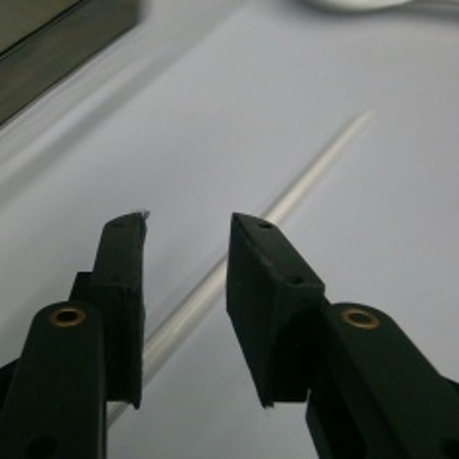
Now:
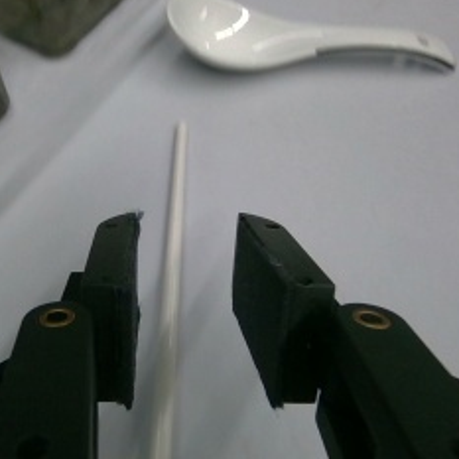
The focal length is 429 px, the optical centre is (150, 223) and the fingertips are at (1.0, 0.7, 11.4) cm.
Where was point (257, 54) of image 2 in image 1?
out of view
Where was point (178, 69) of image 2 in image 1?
[285, 6]
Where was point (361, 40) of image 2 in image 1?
out of view
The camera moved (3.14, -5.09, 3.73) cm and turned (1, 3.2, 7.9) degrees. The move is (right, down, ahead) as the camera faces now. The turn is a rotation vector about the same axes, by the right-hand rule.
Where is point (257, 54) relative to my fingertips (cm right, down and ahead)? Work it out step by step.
Match in image 1: out of view, so can't triangulate
Depth by eye ≈ 18.8 cm
Right of the camera = (x - centre x) · depth / focal length = (257 - 150) · 18.8 / 429 = 4.7 cm
Down from the camera = (y - centre y) · depth / focal length = (54 - 223) · 18.8 / 429 = -7.4 cm
From the fingertips = (right, down, depth) - fingertips = (4.7, -7.4, 18.8) - (1.0, 0.7, 11.4) = (3.7, -8.1, 7.4) cm
Would closing now pinch that exact spot? no
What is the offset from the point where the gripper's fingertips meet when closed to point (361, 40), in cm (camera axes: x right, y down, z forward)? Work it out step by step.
Match in image 1: out of view, so can't triangulate
Depth by eye ≈ 18.9 cm
Right of the camera = (x - centre x) · depth / focal length = (361 - 150) · 18.9 / 429 = 9.3 cm
Down from the camera = (y - centre y) · depth / focal length = (40 - 223) · 18.9 / 429 = -8.1 cm
From the fingertips = (right, down, depth) - fingertips = (9.3, -8.1, 18.9) - (1.0, 0.7, 11.4) = (8.3, -8.8, 7.5) cm
Would closing now pinch that exact spot? no
